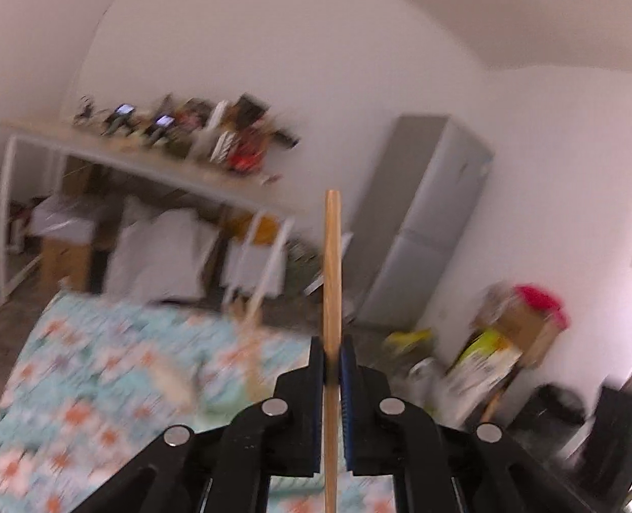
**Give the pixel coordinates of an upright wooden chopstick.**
column 332, row 276

